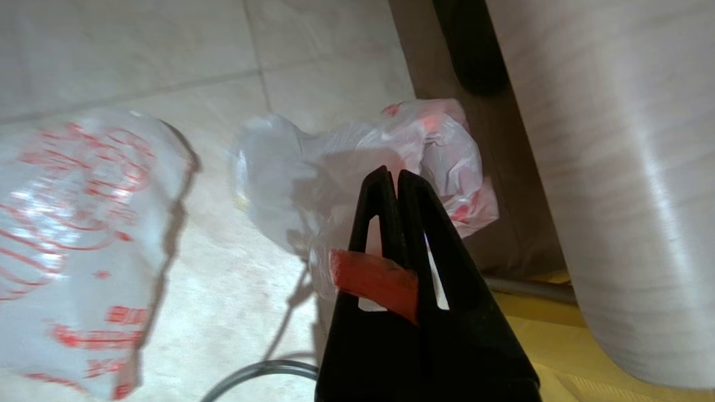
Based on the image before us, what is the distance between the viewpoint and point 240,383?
1.748ft

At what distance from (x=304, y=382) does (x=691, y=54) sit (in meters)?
0.53

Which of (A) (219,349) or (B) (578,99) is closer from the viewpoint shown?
(B) (578,99)

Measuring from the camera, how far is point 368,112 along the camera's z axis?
592mm

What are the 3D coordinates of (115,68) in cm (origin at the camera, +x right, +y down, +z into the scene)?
(-32.1, -17.6, 54.3)

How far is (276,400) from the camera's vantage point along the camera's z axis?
538mm

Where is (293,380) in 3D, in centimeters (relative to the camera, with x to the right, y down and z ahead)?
(-8.5, 23.7, 54.3)

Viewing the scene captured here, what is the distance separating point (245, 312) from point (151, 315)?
116 mm

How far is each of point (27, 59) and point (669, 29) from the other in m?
0.67

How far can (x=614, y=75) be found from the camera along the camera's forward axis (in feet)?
0.64

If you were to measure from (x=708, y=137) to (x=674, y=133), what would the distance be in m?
0.01

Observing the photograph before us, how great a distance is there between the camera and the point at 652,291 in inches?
7.85

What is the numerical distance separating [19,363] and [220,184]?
294 mm

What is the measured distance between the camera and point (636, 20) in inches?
7.61

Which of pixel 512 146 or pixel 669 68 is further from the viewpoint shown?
pixel 512 146

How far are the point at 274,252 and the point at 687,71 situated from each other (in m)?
0.47

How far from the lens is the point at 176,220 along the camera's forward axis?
0.54 m

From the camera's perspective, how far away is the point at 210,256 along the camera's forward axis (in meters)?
0.54

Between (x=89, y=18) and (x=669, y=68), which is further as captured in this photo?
(x=89, y=18)

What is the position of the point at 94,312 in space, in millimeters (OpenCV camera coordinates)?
(-311, 132, 486)

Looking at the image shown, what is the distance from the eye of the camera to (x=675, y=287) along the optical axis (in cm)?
19.4
